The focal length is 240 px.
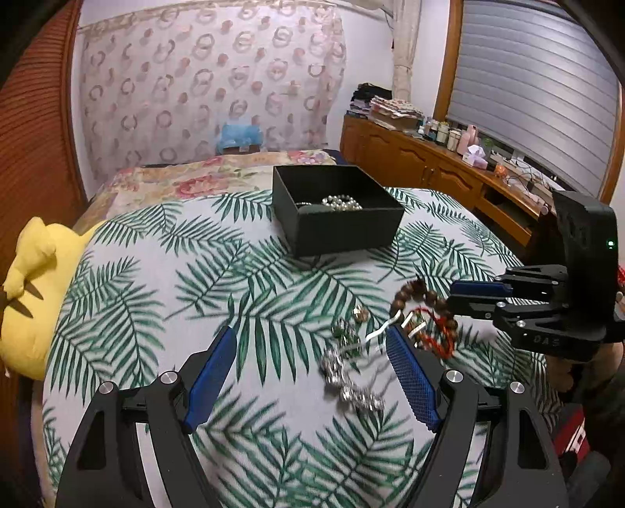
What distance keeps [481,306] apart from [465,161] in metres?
1.391

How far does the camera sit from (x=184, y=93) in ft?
4.325

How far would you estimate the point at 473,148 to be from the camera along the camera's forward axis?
42.34 inches

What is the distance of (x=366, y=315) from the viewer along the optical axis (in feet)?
0.688

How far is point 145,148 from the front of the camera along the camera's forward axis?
1452mm

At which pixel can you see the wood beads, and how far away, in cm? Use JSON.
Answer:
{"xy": [418, 297], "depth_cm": 23.3}

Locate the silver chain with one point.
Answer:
[349,394]

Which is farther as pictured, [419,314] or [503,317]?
[419,314]

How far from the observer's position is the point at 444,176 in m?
1.222

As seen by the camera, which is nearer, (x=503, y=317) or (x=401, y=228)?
(x=503, y=317)

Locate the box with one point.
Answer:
(336, 209)

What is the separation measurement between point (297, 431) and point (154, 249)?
0.243 meters

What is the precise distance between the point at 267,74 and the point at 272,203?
1.919 metres

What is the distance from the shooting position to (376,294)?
0.231 m

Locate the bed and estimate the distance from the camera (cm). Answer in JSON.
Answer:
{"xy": [156, 274], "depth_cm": 21.2}

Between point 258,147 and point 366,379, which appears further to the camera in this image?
point 258,147

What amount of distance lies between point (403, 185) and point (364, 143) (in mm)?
594

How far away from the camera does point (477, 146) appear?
106.4 cm

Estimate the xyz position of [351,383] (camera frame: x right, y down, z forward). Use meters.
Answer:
(0.027, 0.083, 0.154)

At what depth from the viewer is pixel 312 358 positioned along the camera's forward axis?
0.575ft

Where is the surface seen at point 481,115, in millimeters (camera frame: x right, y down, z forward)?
(1242, -1114, 1178)
